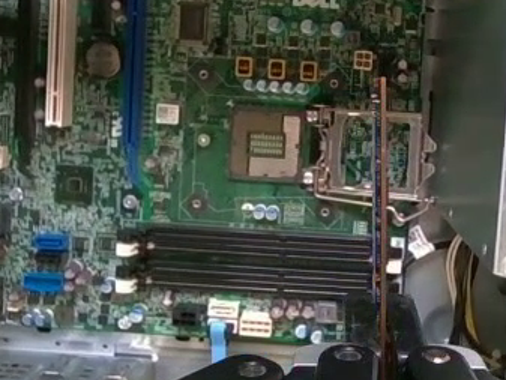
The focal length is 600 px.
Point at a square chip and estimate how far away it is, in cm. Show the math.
Position in the image: (265, 134)
Endpoints: (265, 108), (265, 179)
Size in the image = 179 - 108 = 71 px
Actual size ≈ 4.1 cm
Distance = focal length × actual size / size in the image = 600 × 4.1 / 71 = 34.6 cm
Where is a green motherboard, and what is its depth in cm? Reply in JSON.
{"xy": [204, 84], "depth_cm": 34.1}
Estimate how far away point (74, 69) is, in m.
0.34
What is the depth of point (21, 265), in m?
0.35
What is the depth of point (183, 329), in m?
0.35
